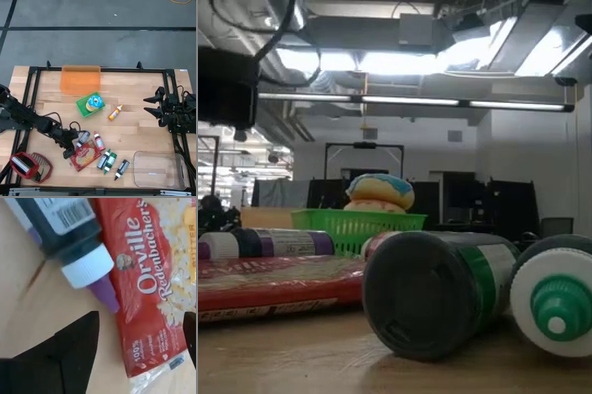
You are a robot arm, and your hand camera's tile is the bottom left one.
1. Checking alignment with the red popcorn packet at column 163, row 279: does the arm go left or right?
right
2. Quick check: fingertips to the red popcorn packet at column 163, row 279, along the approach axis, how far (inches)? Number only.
2.0
